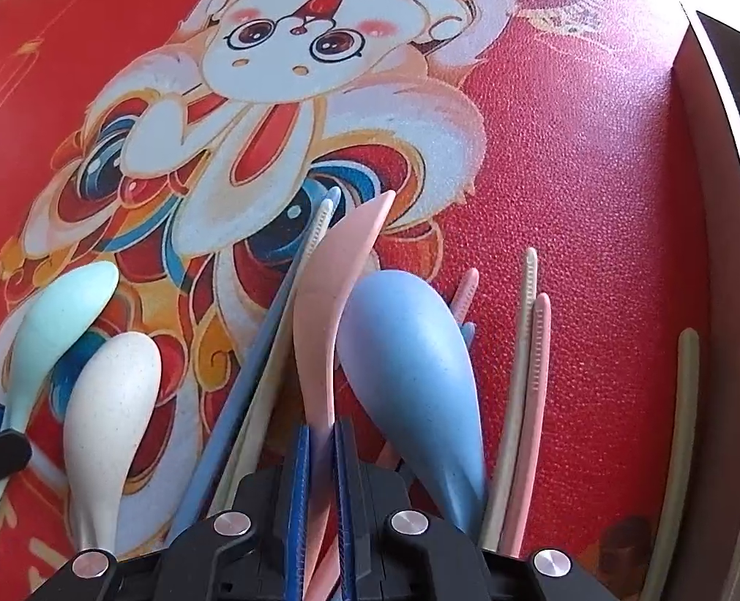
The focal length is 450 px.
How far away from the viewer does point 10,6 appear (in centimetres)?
33.7

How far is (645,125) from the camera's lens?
169 mm

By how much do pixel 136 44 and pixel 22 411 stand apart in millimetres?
232

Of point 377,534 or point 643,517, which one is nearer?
point 377,534

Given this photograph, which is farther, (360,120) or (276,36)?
(276,36)

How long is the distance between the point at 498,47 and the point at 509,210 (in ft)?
0.323

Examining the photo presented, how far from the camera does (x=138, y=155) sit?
0.189 meters

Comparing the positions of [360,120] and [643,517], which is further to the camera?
[360,120]

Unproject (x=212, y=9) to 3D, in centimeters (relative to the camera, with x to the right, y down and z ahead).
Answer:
(-9.3, -18.7, 23.1)

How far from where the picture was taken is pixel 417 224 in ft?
0.523

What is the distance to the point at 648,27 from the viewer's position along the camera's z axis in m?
0.196

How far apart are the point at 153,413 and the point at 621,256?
17.9 centimetres

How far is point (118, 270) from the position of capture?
0.166 metres

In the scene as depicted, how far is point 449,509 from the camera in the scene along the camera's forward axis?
0.380 feet

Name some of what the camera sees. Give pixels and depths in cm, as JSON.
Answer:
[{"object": "pink spoon", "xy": [327, 311], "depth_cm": 12.0}, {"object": "blue spoon", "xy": [412, 355], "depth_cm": 12.0}, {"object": "red bench", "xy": [582, 151], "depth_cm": 16.6}, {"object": "blue chopstick", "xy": [253, 371], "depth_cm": 14.3}]

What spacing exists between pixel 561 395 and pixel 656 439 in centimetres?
3.9

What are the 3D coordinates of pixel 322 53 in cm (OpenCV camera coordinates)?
(-2.0, -12.3, 20.0)

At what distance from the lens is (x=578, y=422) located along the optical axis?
130mm
